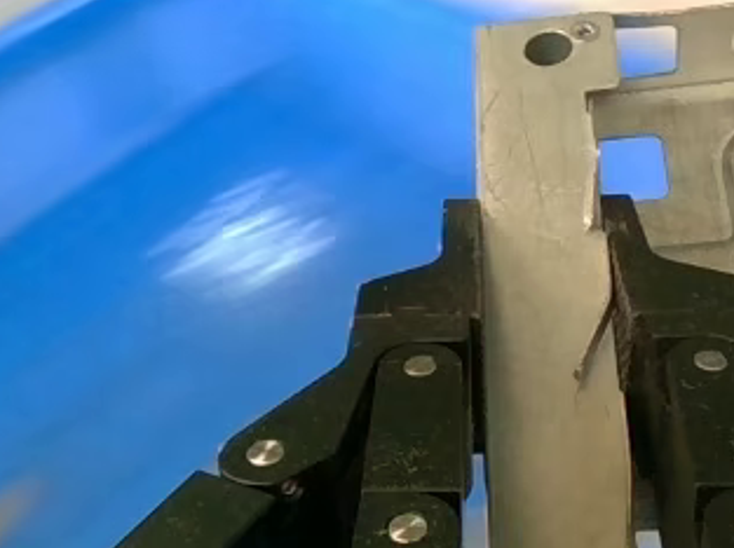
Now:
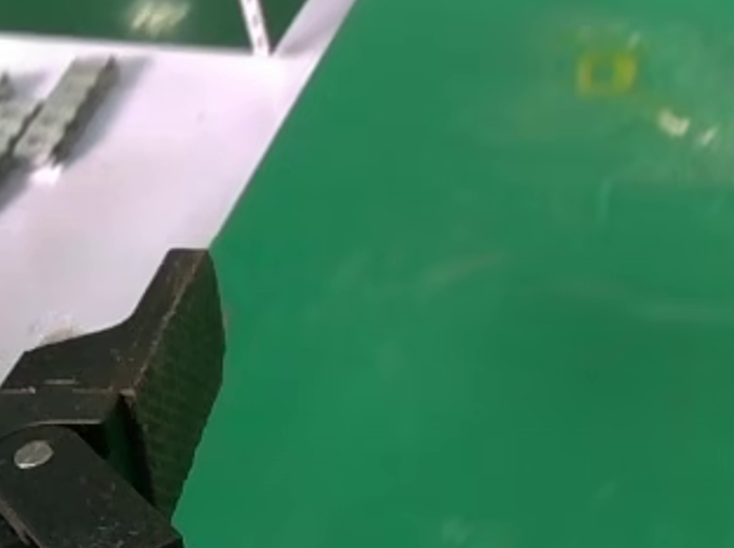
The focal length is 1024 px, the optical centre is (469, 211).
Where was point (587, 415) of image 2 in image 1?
out of view
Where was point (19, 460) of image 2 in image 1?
on the gripper
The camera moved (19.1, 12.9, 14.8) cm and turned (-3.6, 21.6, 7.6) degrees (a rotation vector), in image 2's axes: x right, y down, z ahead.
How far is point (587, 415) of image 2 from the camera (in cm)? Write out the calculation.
Same point in image 1: out of view, so can't triangulate
Depth ≈ 39.1 cm
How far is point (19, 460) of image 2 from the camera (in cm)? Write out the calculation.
Same point in image 1: it moves with the camera, so can't triangulate
Depth ≈ 10.7 cm
